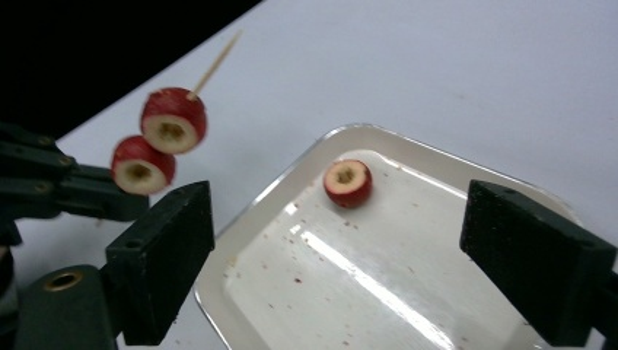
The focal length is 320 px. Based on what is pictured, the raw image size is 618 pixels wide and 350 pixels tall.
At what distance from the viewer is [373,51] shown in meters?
0.30

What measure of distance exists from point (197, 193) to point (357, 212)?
12.0cm

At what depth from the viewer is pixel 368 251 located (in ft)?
0.56

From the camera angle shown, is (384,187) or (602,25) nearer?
(384,187)

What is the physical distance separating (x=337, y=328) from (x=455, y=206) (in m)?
0.09

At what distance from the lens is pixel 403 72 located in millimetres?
269

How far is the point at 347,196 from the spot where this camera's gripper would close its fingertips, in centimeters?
6.8

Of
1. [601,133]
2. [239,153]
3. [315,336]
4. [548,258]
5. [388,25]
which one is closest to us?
[548,258]

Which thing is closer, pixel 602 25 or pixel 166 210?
pixel 166 210

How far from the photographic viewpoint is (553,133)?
0.606 feet

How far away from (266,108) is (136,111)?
200 mm

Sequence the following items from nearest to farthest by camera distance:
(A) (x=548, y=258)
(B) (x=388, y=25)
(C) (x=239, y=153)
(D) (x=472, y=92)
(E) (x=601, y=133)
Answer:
1. (A) (x=548, y=258)
2. (E) (x=601, y=133)
3. (D) (x=472, y=92)
4. (C) (x=239, y=153)
5. (B) (x=388, y=25)

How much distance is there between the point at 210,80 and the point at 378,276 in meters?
0.32

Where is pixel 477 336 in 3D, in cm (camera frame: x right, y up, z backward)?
(7.1, -6.8, -13.2)

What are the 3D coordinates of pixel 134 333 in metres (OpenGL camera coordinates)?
(-0.036, -0.033, -0.065)

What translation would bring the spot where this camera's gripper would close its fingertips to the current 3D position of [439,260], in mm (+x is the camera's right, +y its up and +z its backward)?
(56, -36, -44)

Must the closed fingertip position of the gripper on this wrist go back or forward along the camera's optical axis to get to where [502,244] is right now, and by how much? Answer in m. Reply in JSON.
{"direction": "back", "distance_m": 0.031}

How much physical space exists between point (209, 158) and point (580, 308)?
0.26 metres

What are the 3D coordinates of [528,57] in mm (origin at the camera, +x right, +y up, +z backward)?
(162, 86, -232)

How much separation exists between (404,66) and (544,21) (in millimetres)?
112

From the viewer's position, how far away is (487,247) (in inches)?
3.43

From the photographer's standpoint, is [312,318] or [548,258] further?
[312,318]

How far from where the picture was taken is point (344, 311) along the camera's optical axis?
15.5cm

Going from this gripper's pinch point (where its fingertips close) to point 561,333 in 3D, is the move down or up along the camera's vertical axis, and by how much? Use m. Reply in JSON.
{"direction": "down", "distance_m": 0.026}

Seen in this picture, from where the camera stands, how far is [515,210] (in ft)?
0.25

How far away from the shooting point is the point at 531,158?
179mm

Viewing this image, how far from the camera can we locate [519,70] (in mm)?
226
